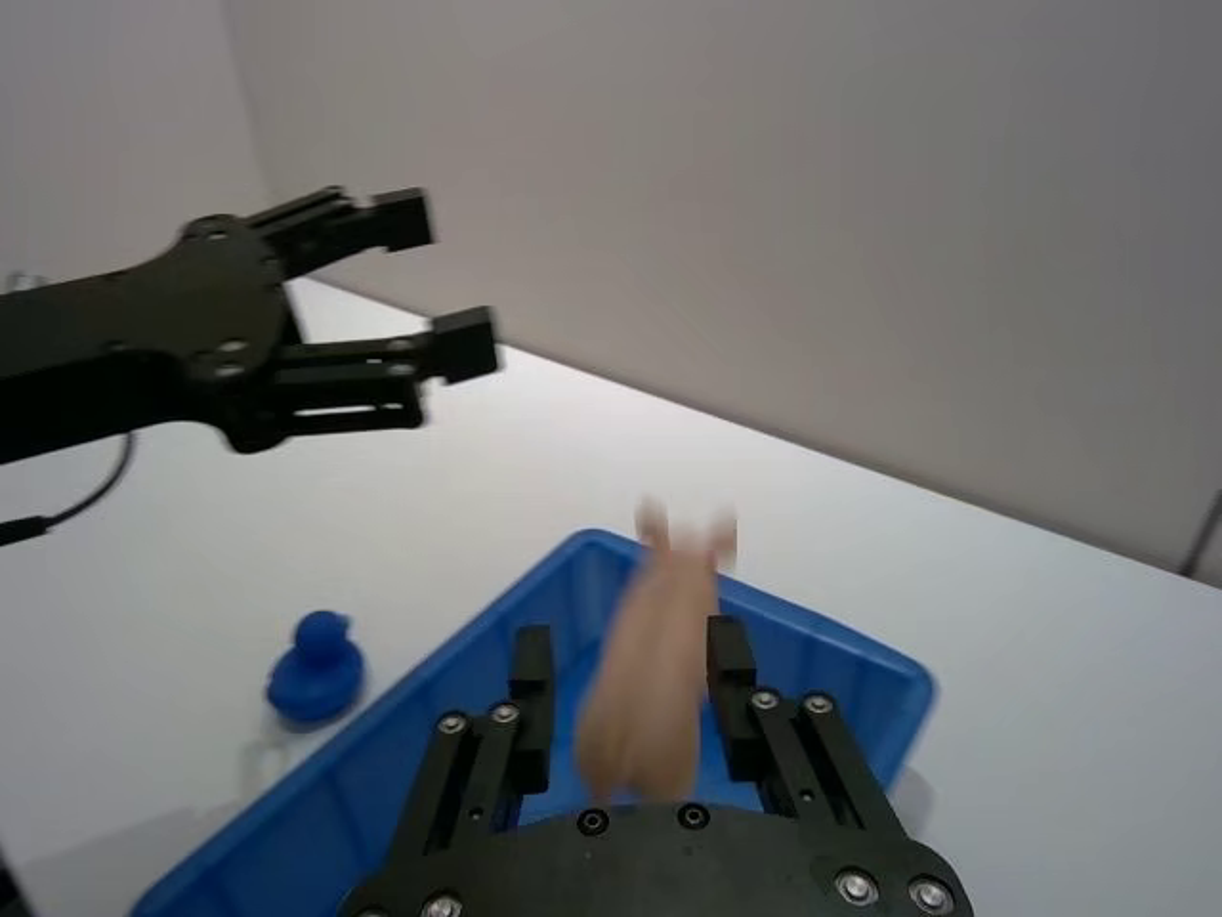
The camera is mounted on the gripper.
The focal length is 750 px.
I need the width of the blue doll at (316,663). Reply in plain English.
Looks like 4.4 centimeters.

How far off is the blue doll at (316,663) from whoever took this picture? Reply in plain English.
Looks like 37.1 centimeters.

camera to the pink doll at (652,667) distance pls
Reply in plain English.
I'd say 16.4 centimeters.

